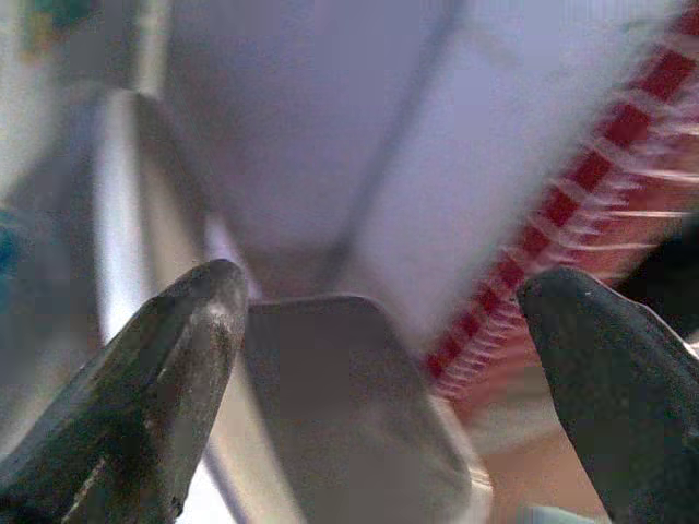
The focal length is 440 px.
Pixel 641,63 is at a depth of 46 centimetres.
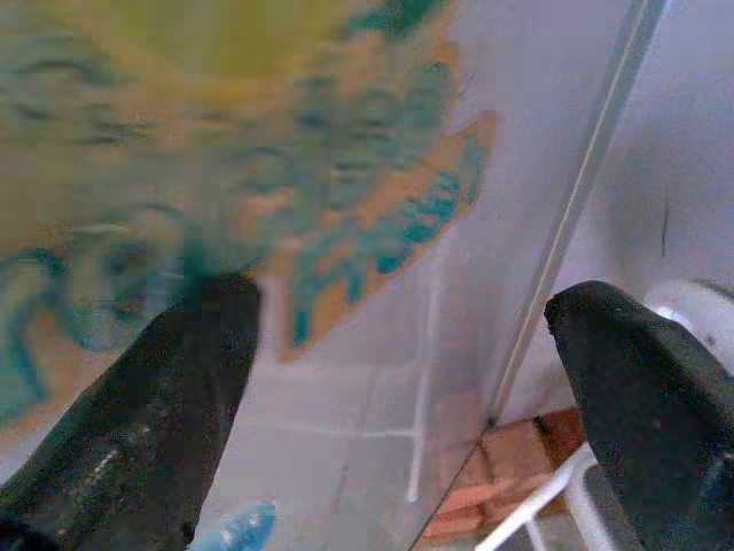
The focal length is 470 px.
Pixel 239,396 is at a depth of 9 centimetres.
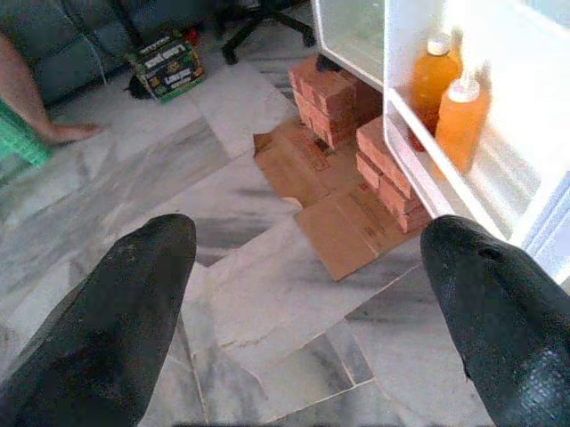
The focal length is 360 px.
Pixel 256,171 is at a depth of 111 centimetres.
